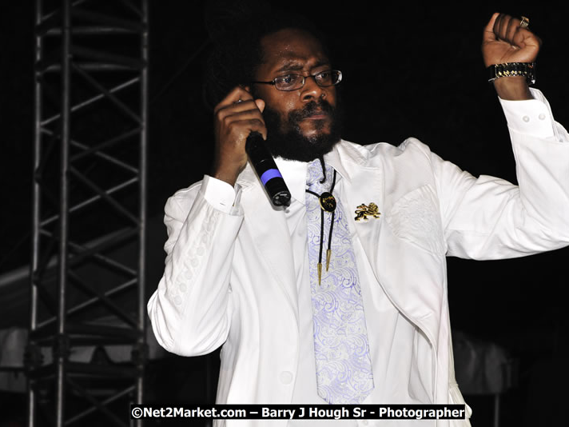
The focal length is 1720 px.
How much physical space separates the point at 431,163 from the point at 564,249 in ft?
26.8

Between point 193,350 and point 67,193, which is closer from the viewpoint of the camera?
point 193,350

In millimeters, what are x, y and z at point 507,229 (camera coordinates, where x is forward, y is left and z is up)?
(4502, -583, -41)

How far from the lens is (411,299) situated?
13.8 ft

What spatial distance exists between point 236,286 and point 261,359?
301 millimetres

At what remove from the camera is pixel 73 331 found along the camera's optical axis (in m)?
9.22

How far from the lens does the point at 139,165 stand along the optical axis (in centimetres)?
975

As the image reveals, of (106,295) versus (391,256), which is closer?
(391,256)

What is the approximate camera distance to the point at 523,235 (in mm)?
4439

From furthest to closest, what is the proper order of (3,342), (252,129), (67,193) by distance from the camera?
(3,342)
(67,193)
(252,129)

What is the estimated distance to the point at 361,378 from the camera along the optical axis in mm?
4241

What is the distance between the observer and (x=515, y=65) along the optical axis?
4185mm

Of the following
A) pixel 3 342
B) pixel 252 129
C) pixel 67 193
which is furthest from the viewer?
pixel 3 342

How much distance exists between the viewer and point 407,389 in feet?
14.1

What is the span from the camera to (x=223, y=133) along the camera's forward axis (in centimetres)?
419

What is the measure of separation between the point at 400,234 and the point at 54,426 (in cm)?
515

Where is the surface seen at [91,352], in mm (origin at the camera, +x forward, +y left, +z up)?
(10505, 1179, -847)

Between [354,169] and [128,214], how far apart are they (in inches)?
194

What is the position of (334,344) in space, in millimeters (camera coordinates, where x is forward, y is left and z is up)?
(4289, -125, -326)

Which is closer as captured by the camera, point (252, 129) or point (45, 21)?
point (252, 129)

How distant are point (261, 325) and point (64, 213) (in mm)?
5035

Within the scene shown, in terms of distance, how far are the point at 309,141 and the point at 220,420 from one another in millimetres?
1097

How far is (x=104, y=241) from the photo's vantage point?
9989mm
